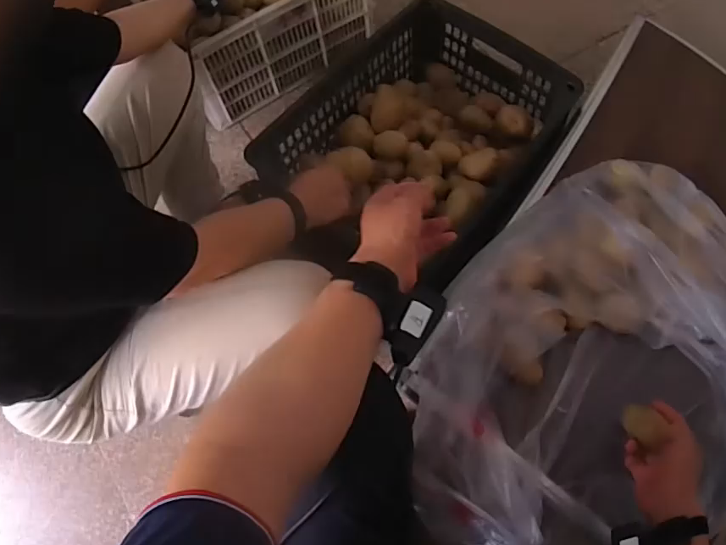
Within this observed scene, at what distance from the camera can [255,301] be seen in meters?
0.562

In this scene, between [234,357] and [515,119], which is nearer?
[234,357]

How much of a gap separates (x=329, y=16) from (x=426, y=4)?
28.3 cm

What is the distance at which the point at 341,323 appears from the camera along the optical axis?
41.1cm

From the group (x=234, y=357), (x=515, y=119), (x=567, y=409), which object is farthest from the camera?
(x=515, y=119)

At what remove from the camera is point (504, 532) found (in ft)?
1.665

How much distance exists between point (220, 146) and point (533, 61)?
0.729 metres

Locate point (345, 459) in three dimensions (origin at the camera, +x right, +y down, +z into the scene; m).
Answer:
(-0.012, 0.162, 0.434)

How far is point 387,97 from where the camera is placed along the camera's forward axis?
86.2 centimetres

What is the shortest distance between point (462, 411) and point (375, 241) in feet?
0.804

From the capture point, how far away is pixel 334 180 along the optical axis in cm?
73.2

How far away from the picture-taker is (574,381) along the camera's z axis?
65.4 cm

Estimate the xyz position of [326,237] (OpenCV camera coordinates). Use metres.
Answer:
(-0.050, -0.048, 0.720)

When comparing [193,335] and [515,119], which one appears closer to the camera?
[193,335]

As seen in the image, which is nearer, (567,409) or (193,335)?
(193,335)

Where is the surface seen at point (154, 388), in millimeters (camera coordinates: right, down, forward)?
(-247, 139, 575)

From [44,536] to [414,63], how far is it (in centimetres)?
133.9

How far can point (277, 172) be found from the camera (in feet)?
2.875

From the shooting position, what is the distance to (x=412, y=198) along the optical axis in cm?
51.9

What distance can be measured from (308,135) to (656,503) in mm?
774

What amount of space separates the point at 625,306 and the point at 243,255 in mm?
504

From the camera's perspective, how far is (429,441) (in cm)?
58.5

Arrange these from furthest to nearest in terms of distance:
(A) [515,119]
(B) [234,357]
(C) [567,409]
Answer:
(A) [515,119], (C) [567,409], (B) [234,357]
